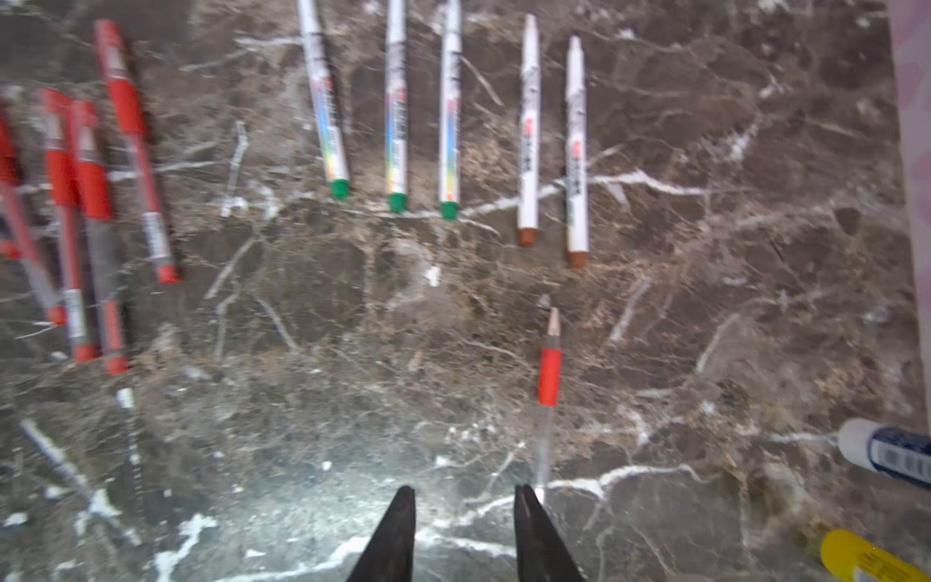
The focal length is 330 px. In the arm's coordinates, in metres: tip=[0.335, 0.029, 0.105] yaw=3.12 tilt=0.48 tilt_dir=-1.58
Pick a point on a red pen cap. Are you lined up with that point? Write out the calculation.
Red pen cap: pixel (92, 176)
Where the gripper would land: (460, 385)
Offset right in the picture ~ -0.208 m
Offset up in the picture ~ 0.114 m
Picture right, in the arm's axes = (cos(yaw), sin(yaw)) = (cos(3.12), sin(3.12)) = (-1.000, 0.022)
Picture up, in the arm's axes = (-sin(yaw), cos(yaw)) = (-0.022, -1.000)
Move = offset right * picture right + offset up * picture up = -0.208 * (-1.000, 0.022) + 0.114 * (-0.022, -1.000) = (0.205, -0.119) m
Target = tip + move = (0.335, 0.029) + (0.205, -0.119) = (0.540, -0.090) m
Distance to move = sqrt(0.205**2 + (-0.119)**2) = 0.237 m
Lined up (within 0.02 m)? 0.237 >= 0.02, so no
